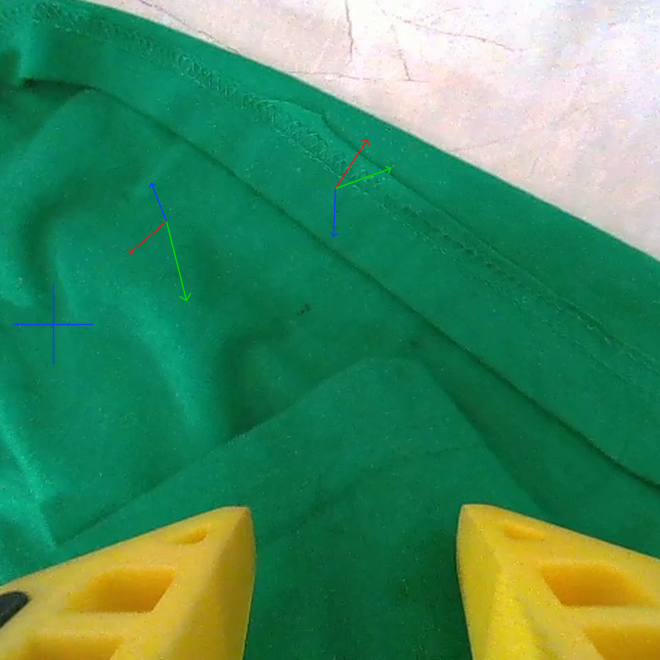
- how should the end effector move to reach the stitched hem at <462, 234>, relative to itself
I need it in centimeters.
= 2.5 right, 3.8 up, 5.1 forward
